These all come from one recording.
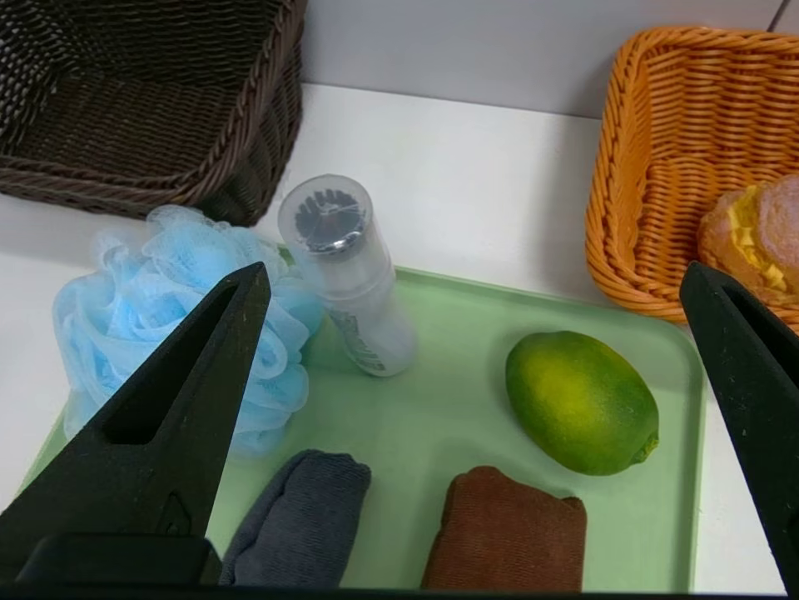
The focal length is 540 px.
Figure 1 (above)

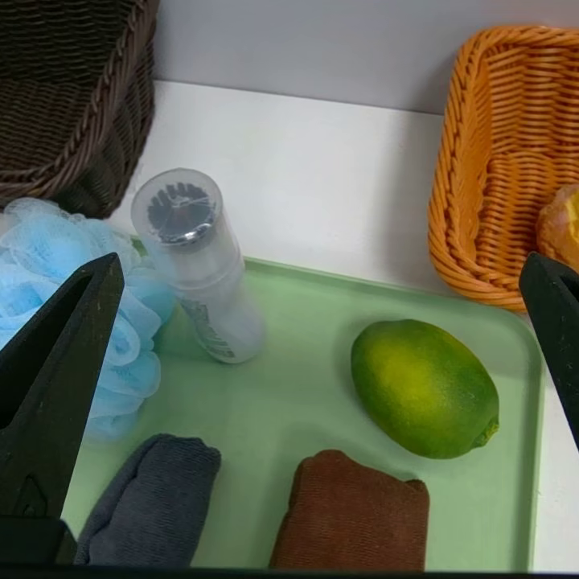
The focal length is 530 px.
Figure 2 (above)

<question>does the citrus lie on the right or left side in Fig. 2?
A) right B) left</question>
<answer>A</answer>
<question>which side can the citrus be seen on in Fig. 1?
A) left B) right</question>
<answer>B</answer>
